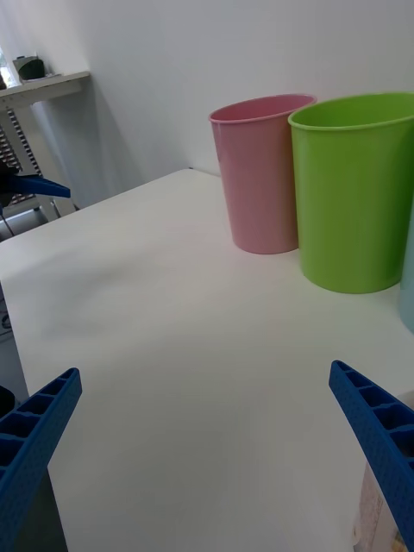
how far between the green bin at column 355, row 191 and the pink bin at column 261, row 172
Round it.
It comes to 16 centimeters.
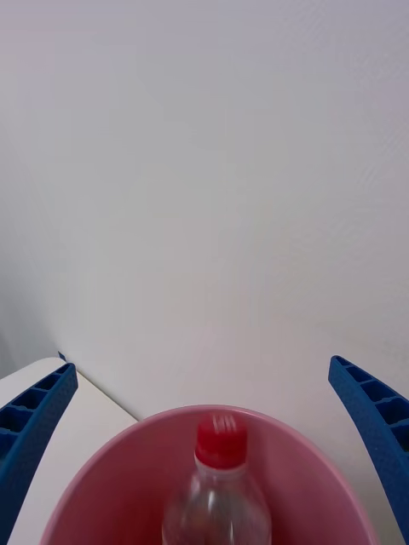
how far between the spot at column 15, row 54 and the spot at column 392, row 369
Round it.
It comes to 53 centimeters.
